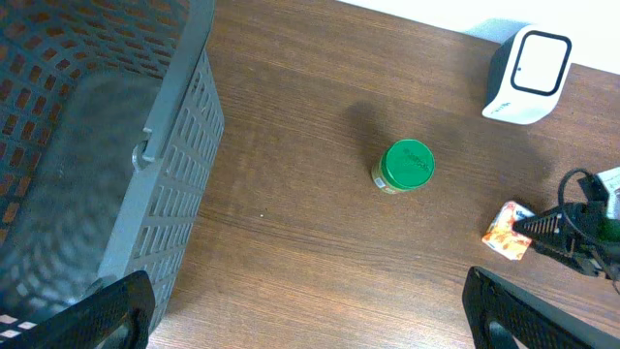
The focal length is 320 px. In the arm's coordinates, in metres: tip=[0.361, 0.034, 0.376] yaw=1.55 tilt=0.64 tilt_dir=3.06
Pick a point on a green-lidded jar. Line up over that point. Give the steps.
Green-lidded jar: pixel (403, 170)
Going straight down, the gripper lands at: (297, 244)
Error right in the image ≈ 0.139 m
Error up in the image ≈ 0.101 m
Image right, in the arm's axes = (cos(yaw), sin(yaw)) = (cos(1.55), sin(1.55)) = (0.021, 1.000)
Image up, in the arm's axes = (-sin(yaw), cos(yaw)) = (-1.000, 0.021)
Move = error right × image right + error up × image up = 0.139 × (0.021, 1.000) + 0.101 × (-1.000, 0.021) = (-0.098, 0.141) m
New position = tip + move = (0.361, 0.034) + (-0.098, 0.141) = (0.263, 0.175) m
Distance to move = √((-0.098)² + 0.141²) = 0.172 m
Lined up already (within 0.02 m)? 0.172 ≥ 0.02, so no
